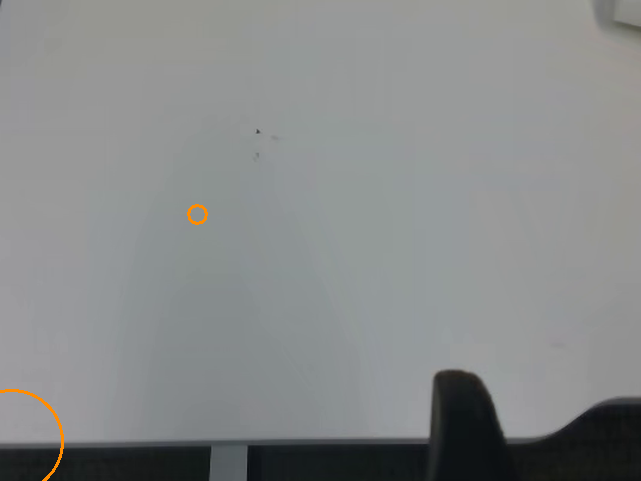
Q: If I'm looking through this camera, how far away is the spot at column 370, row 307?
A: 0.502 metres
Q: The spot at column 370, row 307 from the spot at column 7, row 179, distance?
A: 0.285 metres
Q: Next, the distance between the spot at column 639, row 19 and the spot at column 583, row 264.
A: 0.210 metres
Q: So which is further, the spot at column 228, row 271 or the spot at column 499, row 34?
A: The spot at column 499, row 34
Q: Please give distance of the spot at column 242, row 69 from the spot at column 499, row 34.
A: 0.212 metres
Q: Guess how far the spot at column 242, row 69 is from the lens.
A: 0.592 metres
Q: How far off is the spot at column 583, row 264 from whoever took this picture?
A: 0.515 metres
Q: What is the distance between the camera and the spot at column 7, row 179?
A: 0.548 metres
